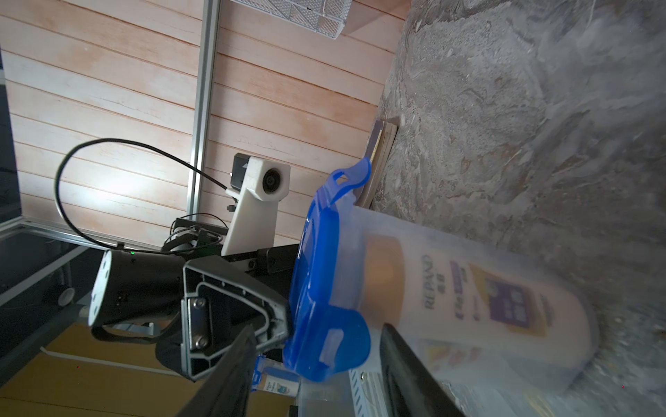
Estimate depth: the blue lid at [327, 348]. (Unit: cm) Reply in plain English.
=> From the lens, the blue lid at [327, 348] is about 9.0 cm away.
